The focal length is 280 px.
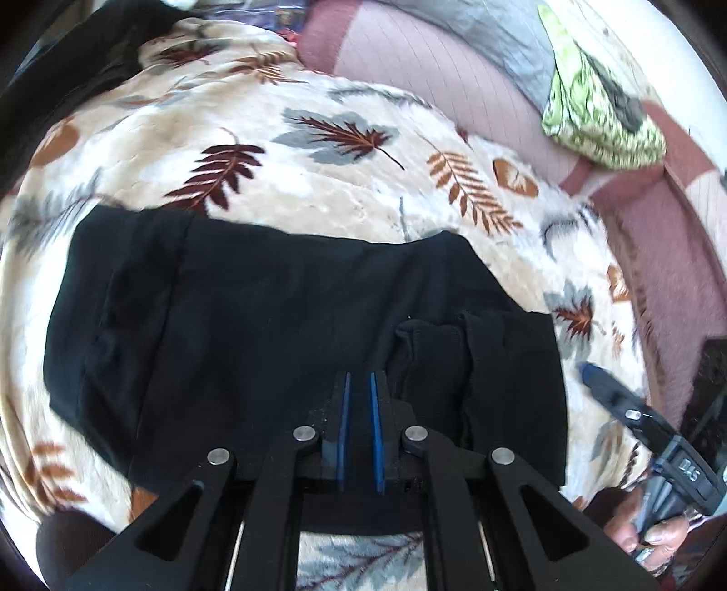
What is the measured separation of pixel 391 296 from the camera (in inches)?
7.35

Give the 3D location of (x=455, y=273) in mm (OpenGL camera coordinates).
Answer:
(75, 25, -216)

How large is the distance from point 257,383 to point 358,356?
61mm

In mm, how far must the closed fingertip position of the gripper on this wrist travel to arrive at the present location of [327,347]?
36

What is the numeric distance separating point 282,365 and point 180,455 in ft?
0.25

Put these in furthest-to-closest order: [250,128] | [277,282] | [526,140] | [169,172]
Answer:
[526,140] → [250,128] → [169,172] → [277,282]

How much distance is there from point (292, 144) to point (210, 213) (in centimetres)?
11.9

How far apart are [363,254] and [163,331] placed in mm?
133

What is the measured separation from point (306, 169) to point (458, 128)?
1.252 feet

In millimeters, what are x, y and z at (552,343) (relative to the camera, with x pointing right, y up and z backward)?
(184, -37, -223)

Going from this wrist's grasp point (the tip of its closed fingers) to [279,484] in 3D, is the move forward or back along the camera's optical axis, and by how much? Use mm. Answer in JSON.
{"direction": "back", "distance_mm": 76}

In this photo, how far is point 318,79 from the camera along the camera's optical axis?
1.124 ft

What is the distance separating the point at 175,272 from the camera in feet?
0.40

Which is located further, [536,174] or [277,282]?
[536,174]

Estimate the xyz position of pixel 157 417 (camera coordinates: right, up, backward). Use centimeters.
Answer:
(-10.0, -5.5, -10.2)

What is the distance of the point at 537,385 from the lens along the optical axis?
0.635ft

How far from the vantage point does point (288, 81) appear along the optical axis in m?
0.31

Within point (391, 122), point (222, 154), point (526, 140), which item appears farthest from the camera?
point (526, 140)

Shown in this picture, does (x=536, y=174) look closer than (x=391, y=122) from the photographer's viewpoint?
No

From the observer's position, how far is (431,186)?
0.966ft

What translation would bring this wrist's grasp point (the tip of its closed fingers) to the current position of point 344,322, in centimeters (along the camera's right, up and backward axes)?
(-1.0, 2.4, -3.7)

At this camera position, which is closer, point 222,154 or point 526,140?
point 222,154

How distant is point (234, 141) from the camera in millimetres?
217

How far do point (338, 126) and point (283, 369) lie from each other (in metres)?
0.29

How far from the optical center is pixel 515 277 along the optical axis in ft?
0.93

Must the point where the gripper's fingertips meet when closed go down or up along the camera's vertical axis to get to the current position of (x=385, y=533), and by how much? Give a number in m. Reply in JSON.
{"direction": "down", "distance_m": 0.105}

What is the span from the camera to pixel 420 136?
0.34 m
